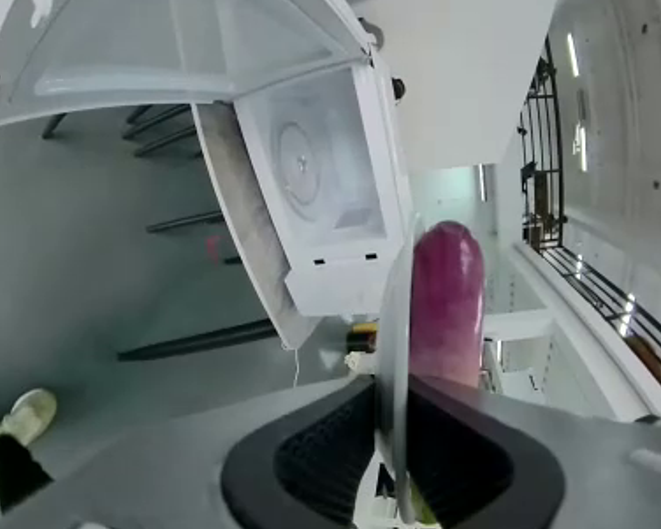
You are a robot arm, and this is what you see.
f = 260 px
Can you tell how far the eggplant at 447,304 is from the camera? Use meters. 0.123
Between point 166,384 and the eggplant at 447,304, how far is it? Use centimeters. 118.7
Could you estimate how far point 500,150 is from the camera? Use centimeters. 272.5
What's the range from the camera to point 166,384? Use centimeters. 96.2
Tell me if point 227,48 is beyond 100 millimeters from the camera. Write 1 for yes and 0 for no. 1
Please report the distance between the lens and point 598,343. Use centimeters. 170.5
